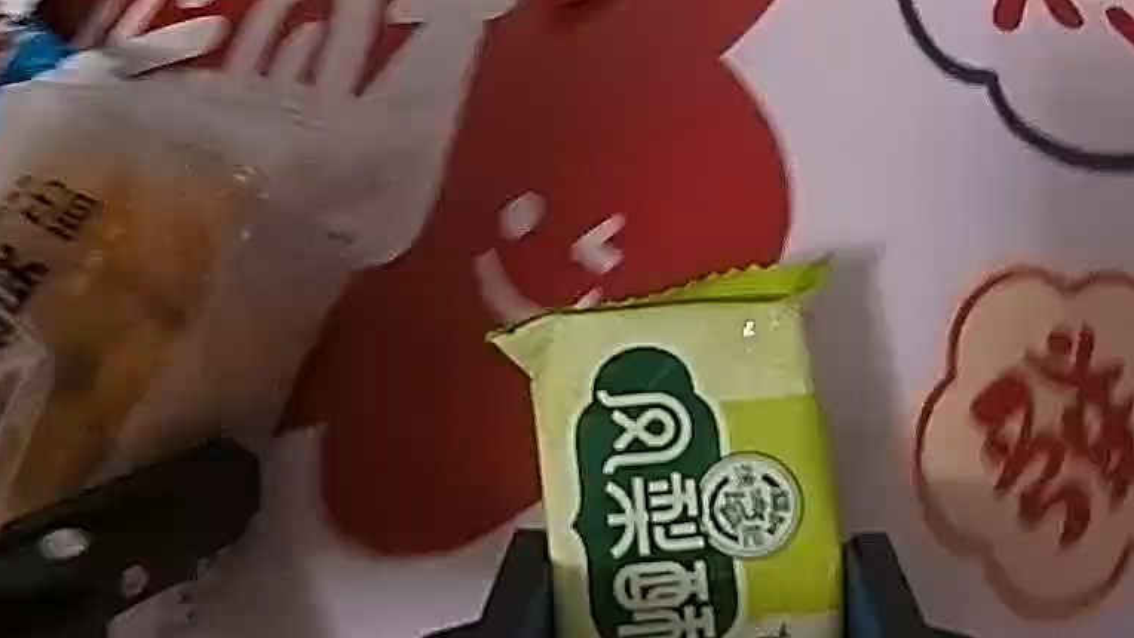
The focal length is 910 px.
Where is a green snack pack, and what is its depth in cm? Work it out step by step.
Pixel: (696, 514)
Edge pixels: (546, 555), (837, 500)
Size in the image = √((837 - 546)² + (555 - 500)²) = 296 px
Real size ≈ 3.7 cm
Distance from the camera = focal length × real size / size in the image = 910 × 3.7 / 296 = 11.4 cm
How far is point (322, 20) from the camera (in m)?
0.184
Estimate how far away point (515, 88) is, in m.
0.170
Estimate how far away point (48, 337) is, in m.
0.119
